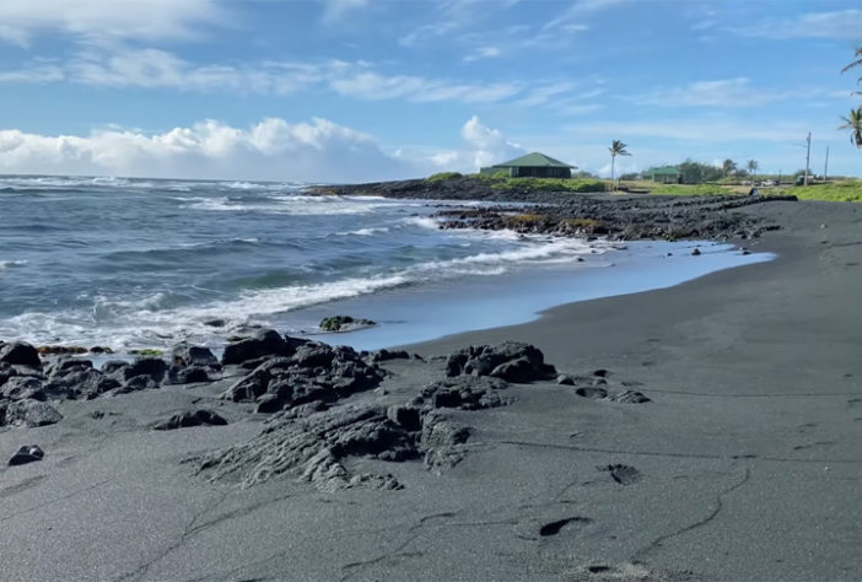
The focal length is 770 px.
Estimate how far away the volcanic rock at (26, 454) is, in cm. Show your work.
Edges: (7, 462), (44, 453)
Physical size ≈ 23.9 cm
Size in the image = sqrt((44 - 7)^2 + (462 - 453)^2) = 38 px
Distance from the camera = focal length * physical size / size in the image = 770 * 23.9 / 38 = 484.3 cm
